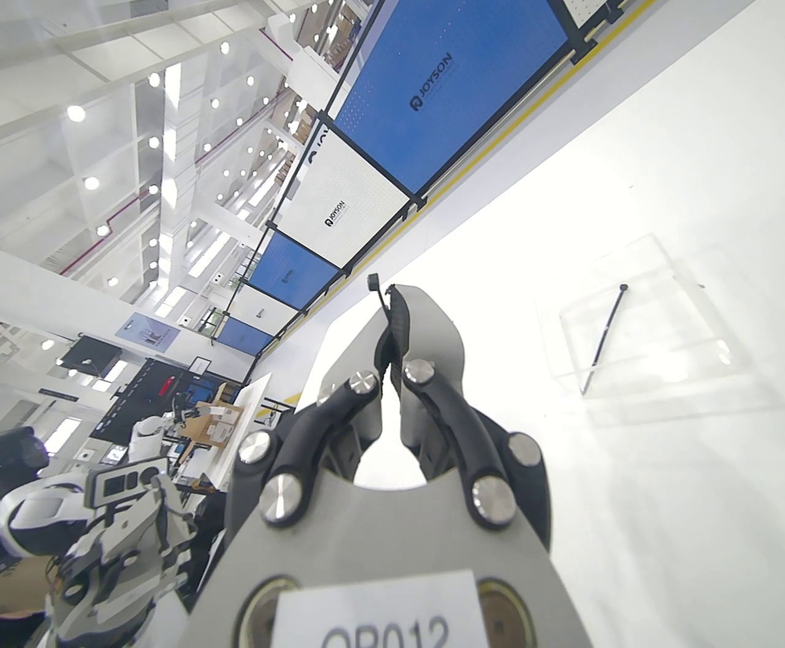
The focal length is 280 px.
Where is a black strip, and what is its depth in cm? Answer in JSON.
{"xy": [322, 115], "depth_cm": 216.4}
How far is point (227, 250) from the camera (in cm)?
550.2
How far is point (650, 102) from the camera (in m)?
0.304
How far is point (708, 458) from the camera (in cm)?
15.5
